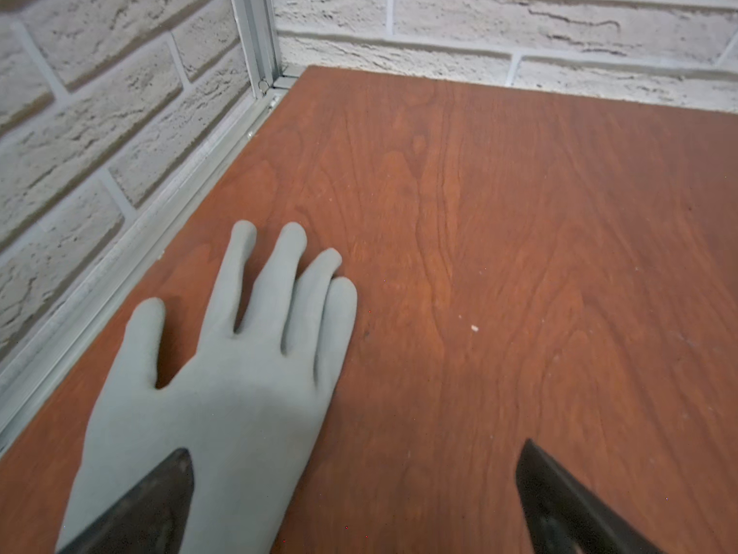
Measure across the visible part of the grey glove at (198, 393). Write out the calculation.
True size ≈ 10.2 cm
Endpoints: (114, 363), (317, 436)
Apparent size = √((317 - 114)² + (436 - 363)²) = 216 px
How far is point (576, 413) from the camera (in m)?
0.154
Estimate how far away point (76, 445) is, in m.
0.150
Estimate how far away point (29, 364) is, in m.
0.216
